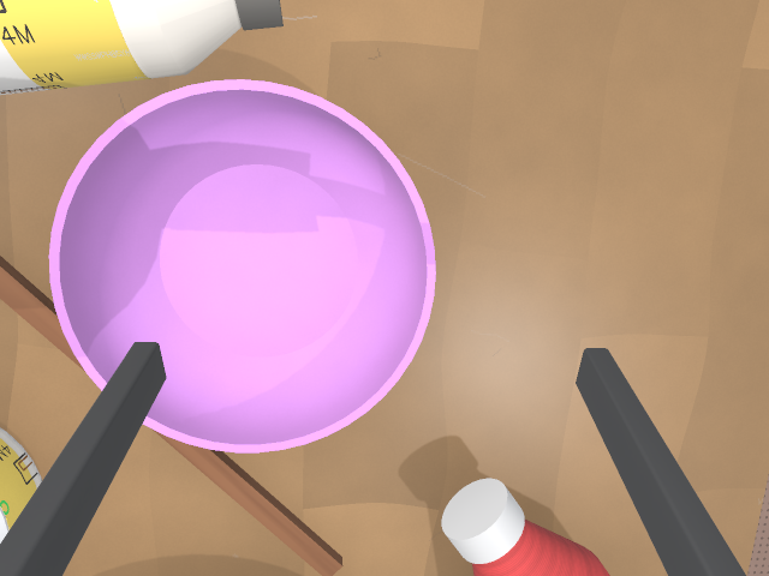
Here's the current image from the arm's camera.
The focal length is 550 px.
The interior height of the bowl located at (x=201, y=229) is 0.035 m.
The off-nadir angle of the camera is 12 degrees.
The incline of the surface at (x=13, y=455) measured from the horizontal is 90 degrees.
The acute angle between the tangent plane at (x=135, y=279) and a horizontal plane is 38 degrees.
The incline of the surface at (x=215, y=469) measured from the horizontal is 0 degrees.
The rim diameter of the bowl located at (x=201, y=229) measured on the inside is 0.119 m.
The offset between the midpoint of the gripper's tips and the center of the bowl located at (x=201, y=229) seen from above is 0.037 m.
